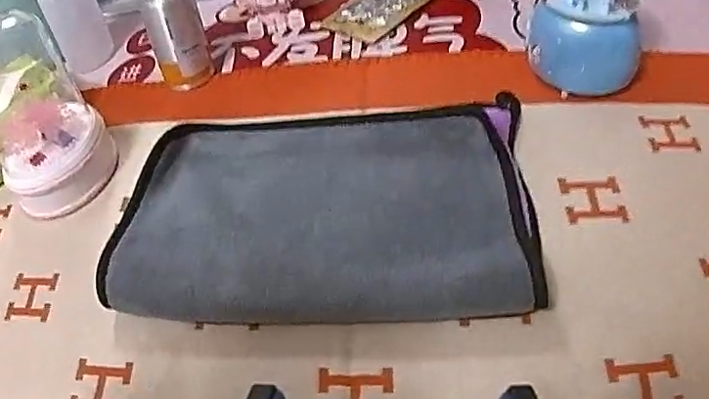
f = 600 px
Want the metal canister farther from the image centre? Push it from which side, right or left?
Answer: right
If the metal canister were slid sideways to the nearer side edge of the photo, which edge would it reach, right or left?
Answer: left
